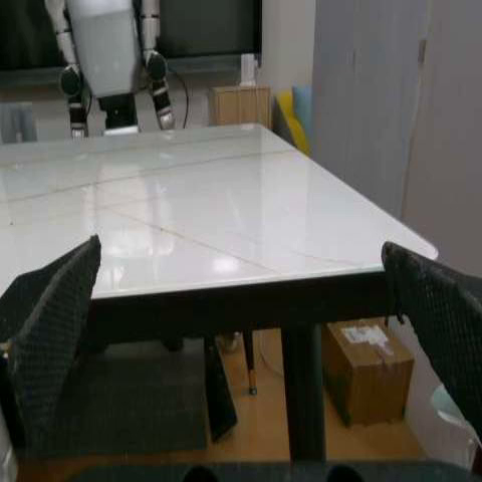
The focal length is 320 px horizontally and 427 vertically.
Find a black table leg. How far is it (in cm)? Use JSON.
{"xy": [301, 341], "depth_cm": 37.2}
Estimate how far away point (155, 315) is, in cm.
27.6
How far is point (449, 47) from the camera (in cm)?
87.2
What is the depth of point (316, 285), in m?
0.28
